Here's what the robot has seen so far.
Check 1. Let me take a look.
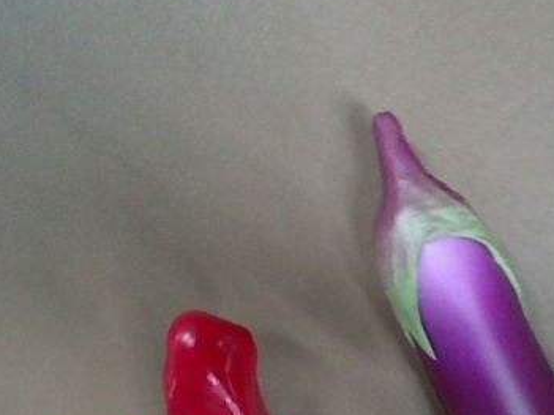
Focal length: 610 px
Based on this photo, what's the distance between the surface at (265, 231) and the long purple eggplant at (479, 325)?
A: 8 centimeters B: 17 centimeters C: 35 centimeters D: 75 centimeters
A
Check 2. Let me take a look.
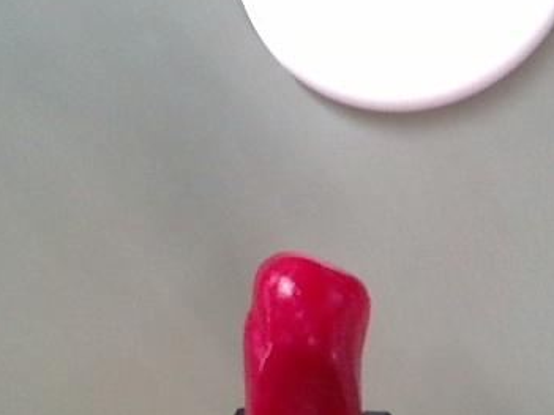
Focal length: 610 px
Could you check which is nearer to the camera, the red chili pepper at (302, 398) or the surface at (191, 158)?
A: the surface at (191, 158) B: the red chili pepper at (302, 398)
B
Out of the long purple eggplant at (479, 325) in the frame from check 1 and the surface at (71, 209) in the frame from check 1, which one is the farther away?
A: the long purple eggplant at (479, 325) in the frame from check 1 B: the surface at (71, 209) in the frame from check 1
B
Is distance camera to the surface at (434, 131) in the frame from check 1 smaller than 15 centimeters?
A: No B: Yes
A
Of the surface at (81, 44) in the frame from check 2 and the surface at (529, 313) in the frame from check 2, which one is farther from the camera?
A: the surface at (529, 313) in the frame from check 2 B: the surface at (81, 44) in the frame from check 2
B
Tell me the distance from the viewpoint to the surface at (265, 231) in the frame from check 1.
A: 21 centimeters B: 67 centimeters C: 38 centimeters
A
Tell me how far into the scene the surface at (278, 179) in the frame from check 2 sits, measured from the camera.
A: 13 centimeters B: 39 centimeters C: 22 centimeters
B
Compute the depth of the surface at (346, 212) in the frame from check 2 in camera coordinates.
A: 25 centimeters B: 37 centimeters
B
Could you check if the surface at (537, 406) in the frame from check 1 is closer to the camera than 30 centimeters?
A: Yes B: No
A
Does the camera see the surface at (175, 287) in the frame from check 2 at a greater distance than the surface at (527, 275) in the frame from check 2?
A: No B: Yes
B
